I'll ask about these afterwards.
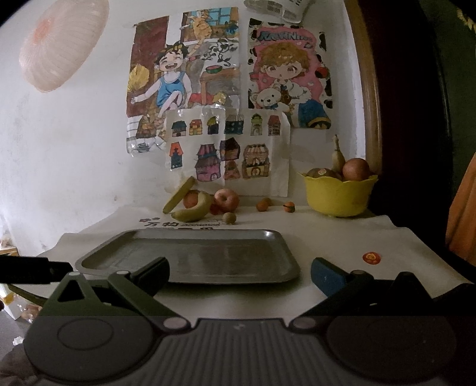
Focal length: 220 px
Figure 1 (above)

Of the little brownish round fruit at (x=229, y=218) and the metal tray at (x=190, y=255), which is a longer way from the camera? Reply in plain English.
The little brownish round fruit is the more distant one.
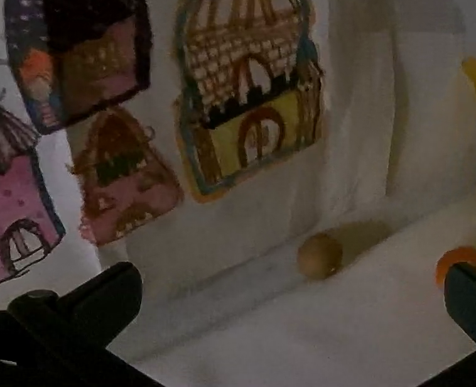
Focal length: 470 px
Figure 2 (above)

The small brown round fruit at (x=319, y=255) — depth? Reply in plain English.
Estimated at 10.9 inches.
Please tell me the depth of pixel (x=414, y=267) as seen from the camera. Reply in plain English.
Looks like 11.0 inches.
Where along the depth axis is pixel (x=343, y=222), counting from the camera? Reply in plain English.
Pixel (x=343, y=222) sits about 11.7 inches away.
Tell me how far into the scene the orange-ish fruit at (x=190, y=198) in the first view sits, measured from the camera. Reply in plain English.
It's roughly 23.3 inches from the lens.
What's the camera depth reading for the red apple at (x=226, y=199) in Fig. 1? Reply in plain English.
I'd say 22.4 inches.
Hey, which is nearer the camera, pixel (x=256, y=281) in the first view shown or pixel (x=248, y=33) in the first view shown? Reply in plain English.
Pixel (x=256, y=281) in the first view shown is the nearer one.
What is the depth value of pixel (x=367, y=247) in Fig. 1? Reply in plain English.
I'd estimate 12.8 inches.
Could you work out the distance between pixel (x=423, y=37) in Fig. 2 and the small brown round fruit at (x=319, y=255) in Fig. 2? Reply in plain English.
~5.9 inches
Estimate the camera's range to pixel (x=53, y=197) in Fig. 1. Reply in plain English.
26.5 inches, roughly.
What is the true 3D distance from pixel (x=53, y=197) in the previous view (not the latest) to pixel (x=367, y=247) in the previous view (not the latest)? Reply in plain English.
~42.1 inches
